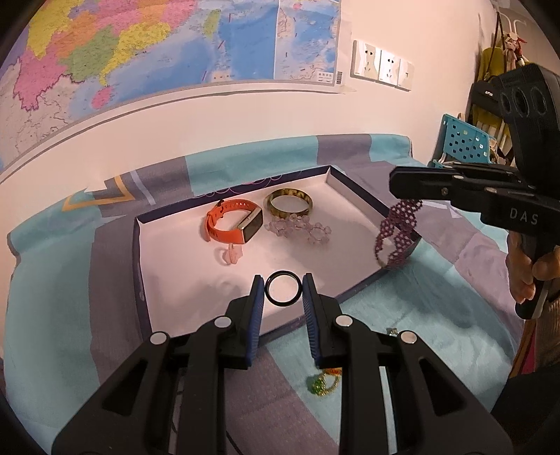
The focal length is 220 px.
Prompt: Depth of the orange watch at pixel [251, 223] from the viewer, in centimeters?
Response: 23.6

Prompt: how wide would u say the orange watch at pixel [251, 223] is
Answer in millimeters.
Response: 69

